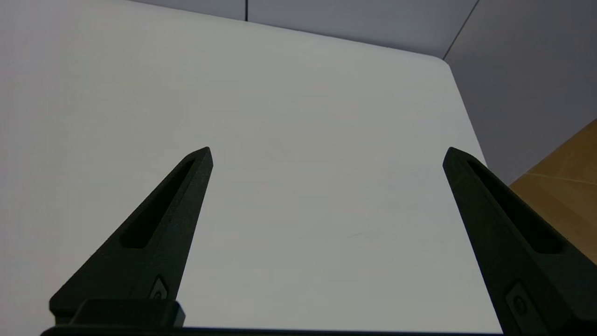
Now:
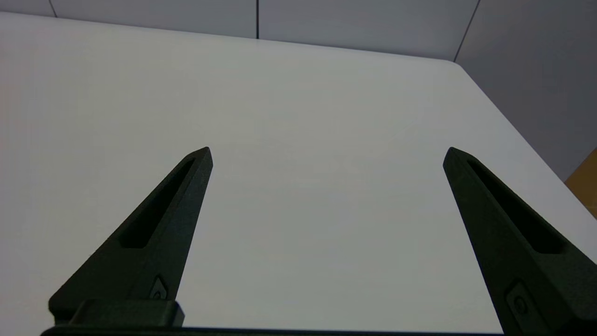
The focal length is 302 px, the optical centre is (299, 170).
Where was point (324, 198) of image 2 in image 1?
[298, 233]
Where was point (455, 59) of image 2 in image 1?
[445, 56]
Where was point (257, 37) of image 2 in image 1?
[247, 19]
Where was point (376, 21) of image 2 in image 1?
[371, 12]
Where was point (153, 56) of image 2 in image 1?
[140, 45]
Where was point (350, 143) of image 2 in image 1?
[328, 169]
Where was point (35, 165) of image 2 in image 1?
[43, 193]
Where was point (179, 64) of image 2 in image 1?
[167, 57]
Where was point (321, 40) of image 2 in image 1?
[314, 26]
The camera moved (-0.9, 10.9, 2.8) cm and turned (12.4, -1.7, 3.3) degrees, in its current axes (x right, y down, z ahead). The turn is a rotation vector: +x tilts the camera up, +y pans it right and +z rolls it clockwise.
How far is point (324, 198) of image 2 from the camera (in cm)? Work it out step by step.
In image 1: (298, 233)
Lens distortion: small
Without the rotation = (298, 233) rotated by (-12.4, 1.7, -3.3) degrees = (313, 305)
Parallax in y = 305 - 198 = 107 px
Pixels from centre = 305 - 170 = 135 px
Depth = (focal length * move down - pixels from centre * move ahead) / parallax = (302 * 10.9 - 135 * 2.8) / 107 = (3291.8 - 378) / 107 = 2913.8 / 107 = 27.2 cm
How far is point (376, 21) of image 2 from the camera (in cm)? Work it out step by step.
In image 1: (371, 12)
Lens distortion: small
Without the rotation = (371, 12) rotated by (-12.4, 1.7, -3.3) degrees = (367, 83)
Parallax in y = 83 - 21 = 62 px
Pixels from centre = 83 - 170 = -87 px
Depth = (focal length * move down - pixels from centre * move ahead) / parallax = (302 * 10.9 - (-87) * 2.8) / 62 = (3291.8 - (-243.6)) / 62 = 3535.4 / 62 = 57.0 cm
